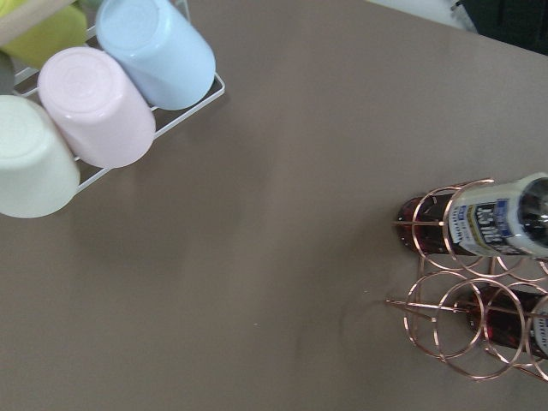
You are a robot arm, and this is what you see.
- Can you see the basket? Yes or no?
- yes
